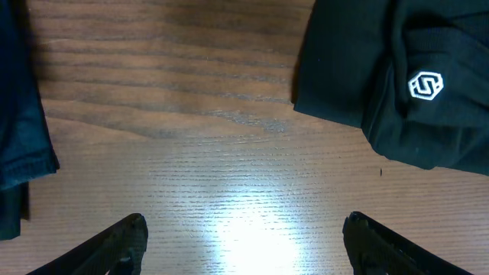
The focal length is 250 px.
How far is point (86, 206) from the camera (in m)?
0.191
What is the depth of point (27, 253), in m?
0.196
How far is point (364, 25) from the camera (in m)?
0.172
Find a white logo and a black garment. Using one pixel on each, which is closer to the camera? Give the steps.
White logo: pixel (425, 84), depth ≈ 14.9 cm
Black garment: pixel (379, 41), depth ≈ 17.3 cm
Depths: 14.9 < 17.3
Closer to the camera: white logo
